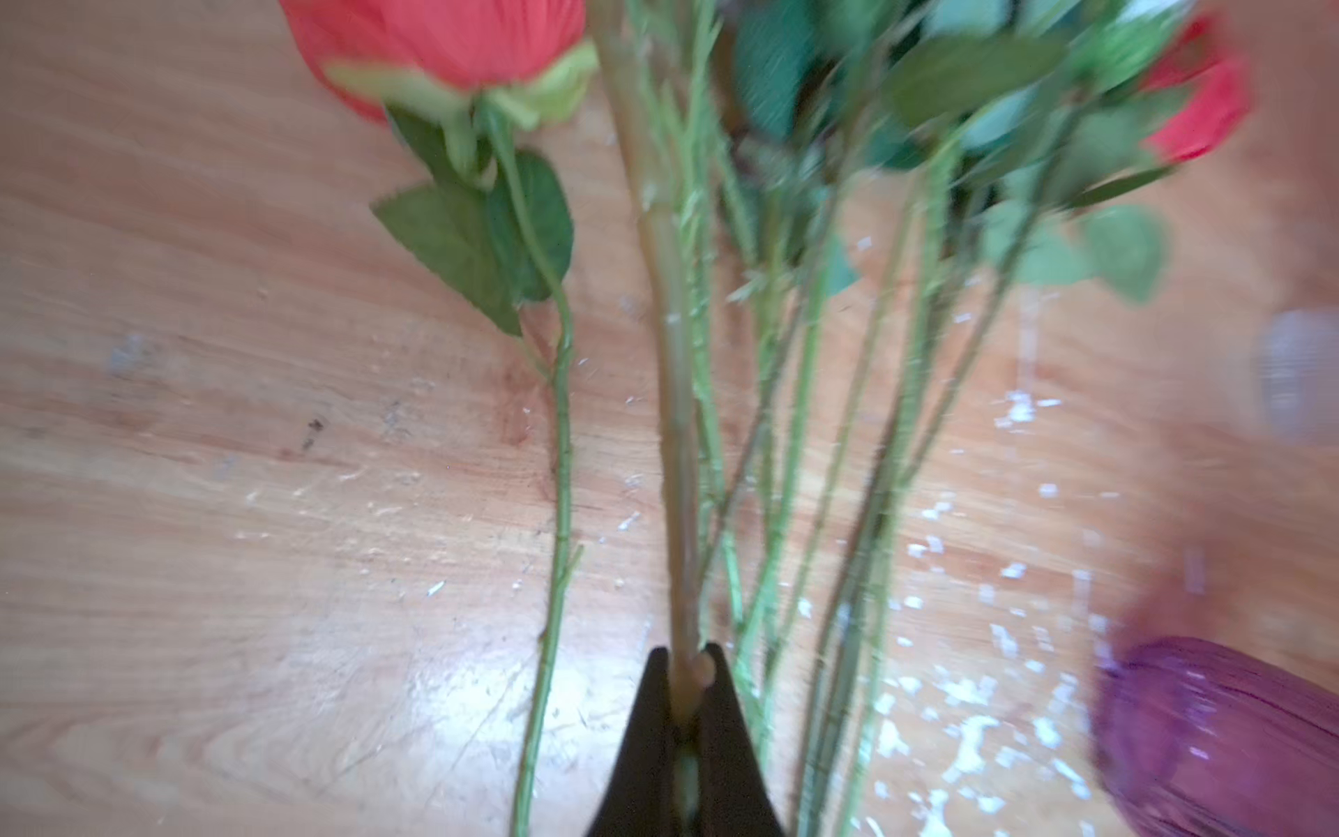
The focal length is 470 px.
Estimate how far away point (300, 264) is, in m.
0.144
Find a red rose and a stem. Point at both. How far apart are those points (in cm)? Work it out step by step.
Red rose: pixel (462, 47), depth ≈ 12.1 cm
Stem: pixel (499, 129), depth ≈ 13.8 cm
Difference across the image ≈ 1.1 cm
Depth difference = 13.8 - 12.1 = 1.7 cm
Total distance = √(difference across the image² + depth difference²) = √(1.1² + 1.7²) = 2.0 cm
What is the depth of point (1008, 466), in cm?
23.9
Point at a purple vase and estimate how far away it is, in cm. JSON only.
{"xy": [1215, 736], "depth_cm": 21.9}
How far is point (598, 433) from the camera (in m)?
0.173
